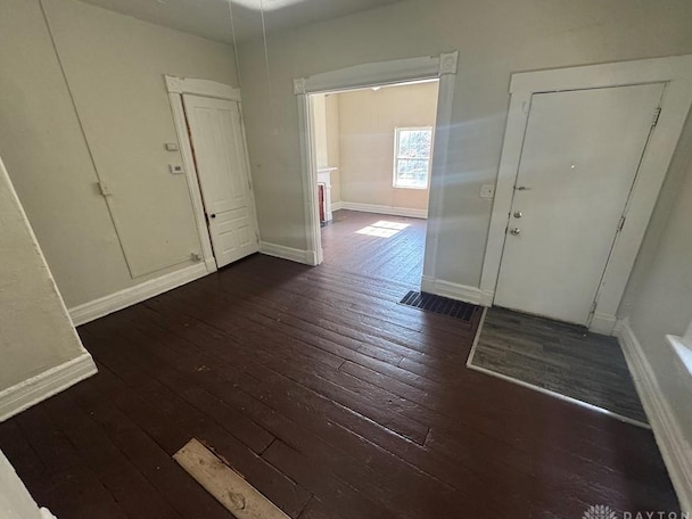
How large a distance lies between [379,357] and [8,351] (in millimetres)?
2395

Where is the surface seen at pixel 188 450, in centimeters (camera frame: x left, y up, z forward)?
(88, -106, 161)

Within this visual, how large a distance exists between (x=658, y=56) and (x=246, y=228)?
434 cm

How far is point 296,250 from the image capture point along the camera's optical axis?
4.15 m

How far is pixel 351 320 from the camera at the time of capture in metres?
2.77

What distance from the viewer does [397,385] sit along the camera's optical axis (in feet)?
6.55

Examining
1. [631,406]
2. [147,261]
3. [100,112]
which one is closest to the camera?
[631,406]

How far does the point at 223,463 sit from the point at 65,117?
3001 millimetres

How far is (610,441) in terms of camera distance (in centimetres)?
158

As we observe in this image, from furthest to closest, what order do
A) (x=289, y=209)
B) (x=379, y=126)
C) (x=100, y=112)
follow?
(x=379, y=126) > (x=289, y=209) > (x=100, y=112)

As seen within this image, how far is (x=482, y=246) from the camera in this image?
9.20 feet

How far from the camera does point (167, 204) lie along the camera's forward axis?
3.29 meters

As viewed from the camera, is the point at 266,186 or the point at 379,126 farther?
the point at 379,126

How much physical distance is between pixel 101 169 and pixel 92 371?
181 centimetres

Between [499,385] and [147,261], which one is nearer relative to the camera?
[499,385]

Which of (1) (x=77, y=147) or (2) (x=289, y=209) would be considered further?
(2) (x=289, y=209)

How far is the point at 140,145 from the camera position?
2985 millimetres

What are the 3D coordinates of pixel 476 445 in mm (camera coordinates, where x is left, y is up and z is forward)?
(-727, -1038, 1579)

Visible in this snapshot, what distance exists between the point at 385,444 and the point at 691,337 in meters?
1.80

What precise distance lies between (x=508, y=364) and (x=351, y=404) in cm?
124

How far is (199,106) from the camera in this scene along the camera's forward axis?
3.39m

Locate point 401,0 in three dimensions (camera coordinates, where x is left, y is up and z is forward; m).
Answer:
(-0.48, 2.23, 2.52)

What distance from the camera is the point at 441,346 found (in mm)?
2373
